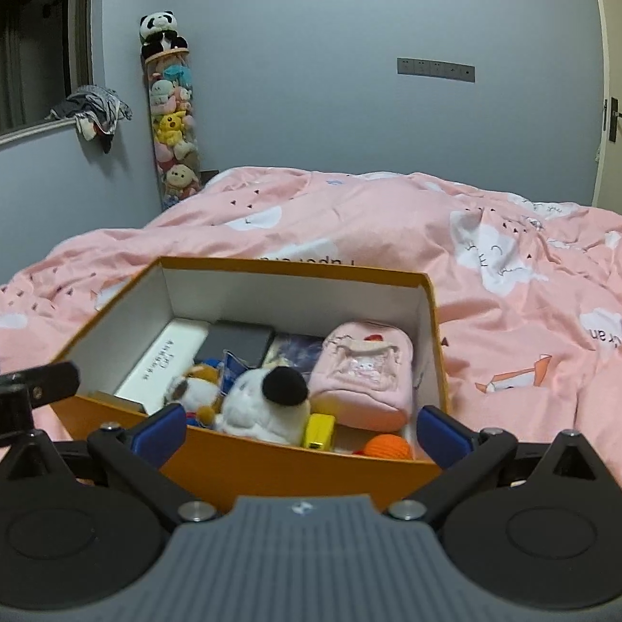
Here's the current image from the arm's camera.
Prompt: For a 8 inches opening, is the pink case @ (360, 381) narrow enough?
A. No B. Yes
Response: B

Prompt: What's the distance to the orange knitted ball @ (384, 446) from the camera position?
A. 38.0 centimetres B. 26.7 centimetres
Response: B

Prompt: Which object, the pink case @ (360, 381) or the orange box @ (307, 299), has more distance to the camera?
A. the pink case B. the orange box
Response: B

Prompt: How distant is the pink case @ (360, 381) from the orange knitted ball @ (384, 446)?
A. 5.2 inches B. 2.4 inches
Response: B

